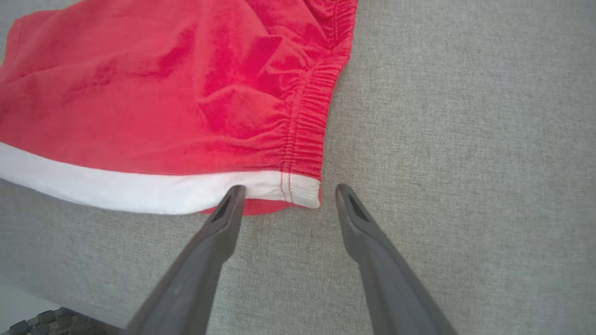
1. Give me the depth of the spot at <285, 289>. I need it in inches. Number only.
4.8
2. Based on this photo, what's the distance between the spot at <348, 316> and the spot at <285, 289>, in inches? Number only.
1.4
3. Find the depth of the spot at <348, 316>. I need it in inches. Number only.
4.6
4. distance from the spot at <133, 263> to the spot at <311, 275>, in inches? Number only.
4.2
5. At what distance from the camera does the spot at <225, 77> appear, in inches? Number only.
5.4
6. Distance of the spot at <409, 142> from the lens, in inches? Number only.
5.3
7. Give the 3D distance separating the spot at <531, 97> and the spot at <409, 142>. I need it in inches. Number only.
3.4
